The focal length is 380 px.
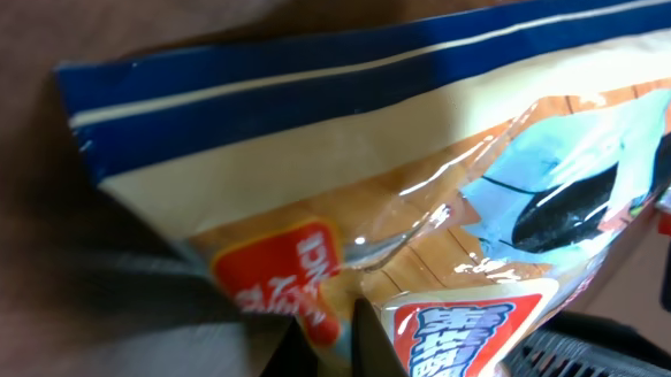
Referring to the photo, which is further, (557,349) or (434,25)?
(557,349)

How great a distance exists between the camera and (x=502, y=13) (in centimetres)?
8.5

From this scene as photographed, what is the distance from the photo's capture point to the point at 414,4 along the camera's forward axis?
0.07 metres

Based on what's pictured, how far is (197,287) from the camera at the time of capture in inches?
2.87

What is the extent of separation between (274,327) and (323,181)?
0.05 metres

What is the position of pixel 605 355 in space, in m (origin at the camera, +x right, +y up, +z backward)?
(0.119, -0.074, -0.163)

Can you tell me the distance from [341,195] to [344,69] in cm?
2.3

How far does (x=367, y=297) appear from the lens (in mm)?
89

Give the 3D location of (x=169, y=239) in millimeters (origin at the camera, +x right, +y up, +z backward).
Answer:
(-27, -8, -60)

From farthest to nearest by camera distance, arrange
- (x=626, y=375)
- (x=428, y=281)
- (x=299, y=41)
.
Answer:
(x=626, y=375) → (x=428, y=281) → (x=299, y=41)

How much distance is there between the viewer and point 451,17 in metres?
0.08

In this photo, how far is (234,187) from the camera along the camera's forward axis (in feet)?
0.20

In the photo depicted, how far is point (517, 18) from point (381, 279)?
2.70 inches

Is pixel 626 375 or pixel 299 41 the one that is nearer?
pixel 299 41

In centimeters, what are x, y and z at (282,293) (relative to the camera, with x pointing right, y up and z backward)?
(-1.0, -2.0, -7.2)

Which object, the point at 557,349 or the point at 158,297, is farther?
the point at 557,349

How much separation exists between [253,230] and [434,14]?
0.182ft

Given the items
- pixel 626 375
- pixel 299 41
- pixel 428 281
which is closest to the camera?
pixel 299 41

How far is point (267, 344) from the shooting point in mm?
98

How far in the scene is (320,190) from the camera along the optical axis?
0.07 meters

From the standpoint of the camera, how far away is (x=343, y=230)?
0.240ft

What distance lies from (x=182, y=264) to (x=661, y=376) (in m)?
0.20
